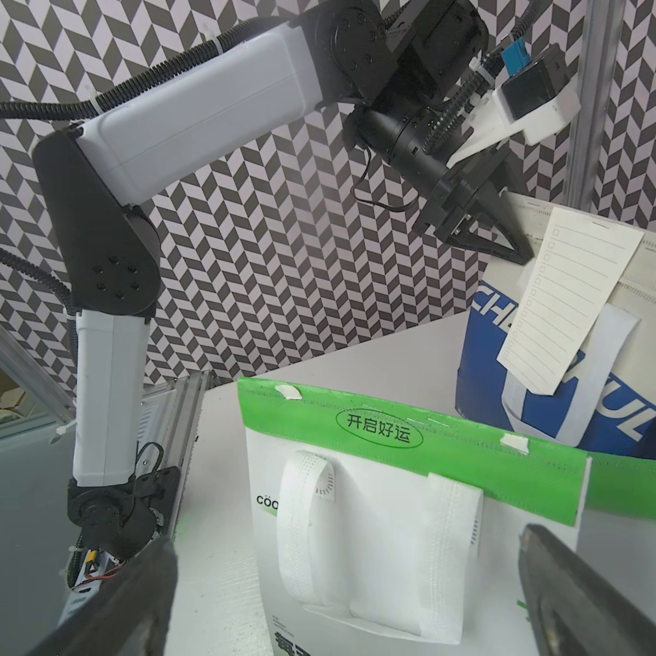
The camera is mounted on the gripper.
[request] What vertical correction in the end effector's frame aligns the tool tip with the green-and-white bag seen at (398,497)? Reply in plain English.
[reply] For the arm to point straight at the green-and-white bag seen at (398,497), its up/down shift in the gripper frame is 2.8 inches down.
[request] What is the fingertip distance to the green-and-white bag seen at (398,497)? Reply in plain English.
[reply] The green-and-white bag seen at (398,497) lies roughly 4.4 inches from the fingertips.
